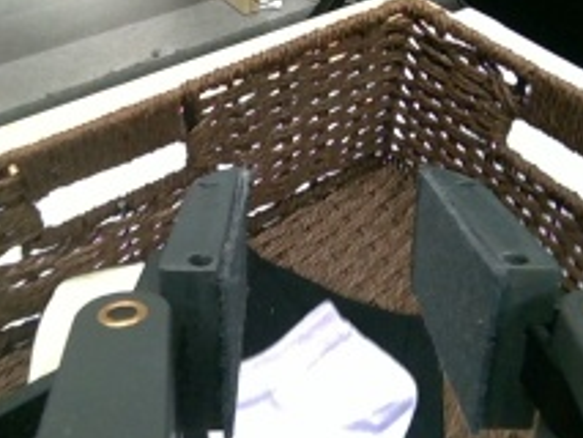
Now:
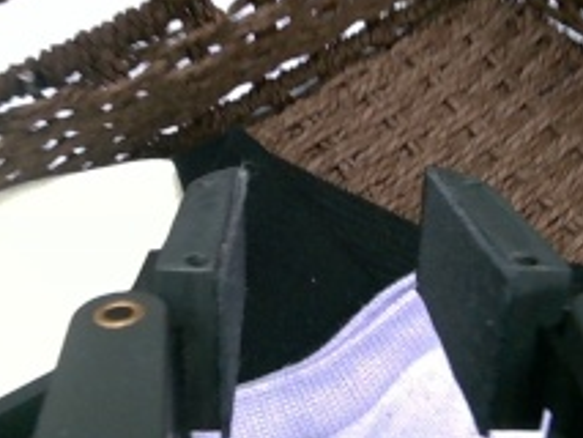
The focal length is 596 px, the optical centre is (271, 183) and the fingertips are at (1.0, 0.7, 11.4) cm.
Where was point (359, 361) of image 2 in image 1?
[297, 348]
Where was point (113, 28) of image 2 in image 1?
[165, 181]
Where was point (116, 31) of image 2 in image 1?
[167, 183]
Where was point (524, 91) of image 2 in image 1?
[406, 223]
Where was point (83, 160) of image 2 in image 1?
[138, 258]
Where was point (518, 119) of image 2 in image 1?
[403, 239]
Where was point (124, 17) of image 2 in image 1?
[171, 176]
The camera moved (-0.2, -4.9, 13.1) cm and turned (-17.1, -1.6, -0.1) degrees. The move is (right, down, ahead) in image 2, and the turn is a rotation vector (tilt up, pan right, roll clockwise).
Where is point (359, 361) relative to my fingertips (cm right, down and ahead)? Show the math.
In image 1: (297, 348)
Lens distortion: small
Corrected for the turn = (297, 348) rotated by (17.1, 1.6, 0.1) degrees = (312, 166)
Parallax in y = 166 - 361 = -195 px
Pixels from centre = 166 - 183 = -17 px
Depth = (focal length × move down - pixels from centre × move ahead) / parallax = (596 × (-4.9) - (-17) × 13.1) / (-195) = (-2920.4 - (-222.7)) / (-195) = -2697.7 / (-195) = 13.8 cm
Right of the camera = (x - centre x) × depth / focal length = (359 - 271) × 13.8 / 596 = 2.0 cm
Down from the camera = (y - centre y) × depth / focal length = (361 - 183) × 13.8 / 596 = 4.1 cm
Offset = (right, down, depth) - fingertips = (2.0, 4.1, 13.8) - (1.0, 0.7, 11.4) = (1.0, 3.4, 2.4) cm
Between the fingers? no
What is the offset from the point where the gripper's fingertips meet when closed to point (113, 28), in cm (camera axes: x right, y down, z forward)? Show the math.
In image 1: (165, 181)
Lens distortion: small
Corrected for the turn = (165, 181) rotated by (17.1, 1.6, 0.1) degrees = (178, -2)
Parallax in x = 178 - 113 = 65 px
Pixels from centre = 178 - 271 = -93 px
Depth = (focal length × move right - pixels from centre × move ahead) / parallax = (596 × (-0.2) - (-93) × 13.1) / 65 = (-119.2 - (-1218.3)) / 65 = 1099.1 / 65 = 16.9 cm
Right of the camera = (x - centre x) × depth / focal length = (113 - 271) × 16.9 / 596 = -4.5 cm
Down from the camera = (y - centre y) × depth / focal length = (28 - 183) × 16.9 / 596 = -4.4 cm
Offset = (right, down, depth) - fingertips = (-4.5, -4.4, 16.9) - (1.0, 0.7, 11.4) = (-5.5, -5.1, 5.5) cm
Between the fingers? no
